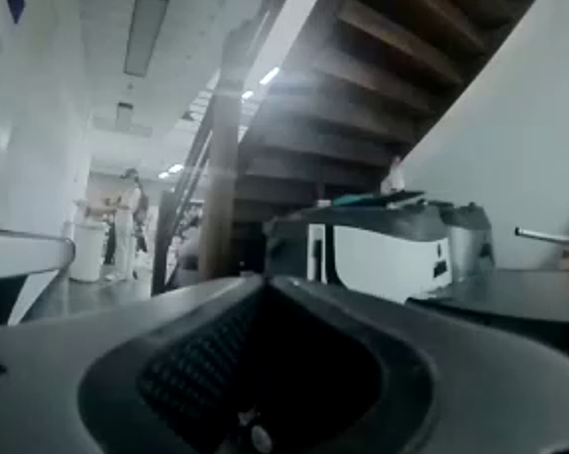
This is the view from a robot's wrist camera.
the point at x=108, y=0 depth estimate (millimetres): 1659
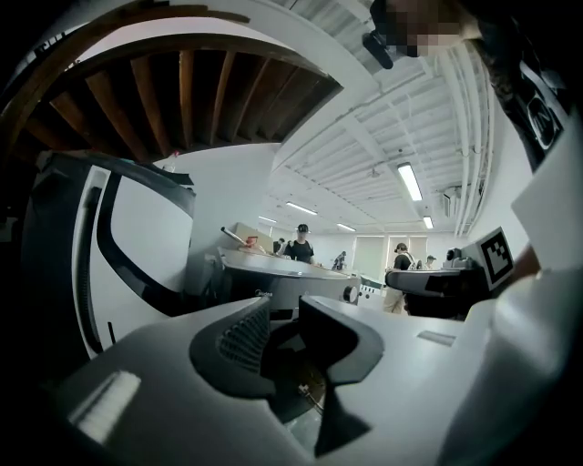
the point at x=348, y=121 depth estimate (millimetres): 1317
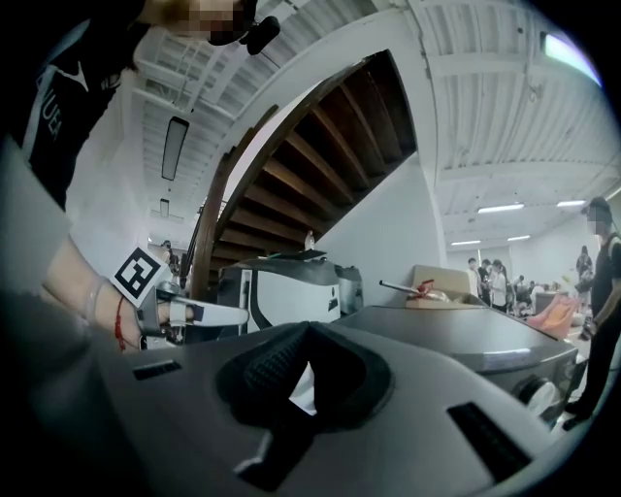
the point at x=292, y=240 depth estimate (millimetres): 1898
